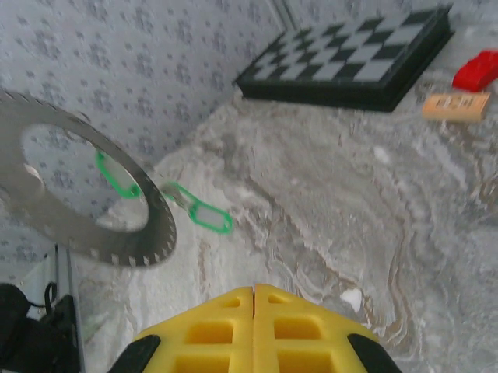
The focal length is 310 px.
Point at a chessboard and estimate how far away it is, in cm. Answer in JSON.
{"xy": [362, 64], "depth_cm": 44.0}
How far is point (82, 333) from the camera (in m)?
0.438
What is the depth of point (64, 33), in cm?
55.8
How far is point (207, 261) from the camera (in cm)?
40.2
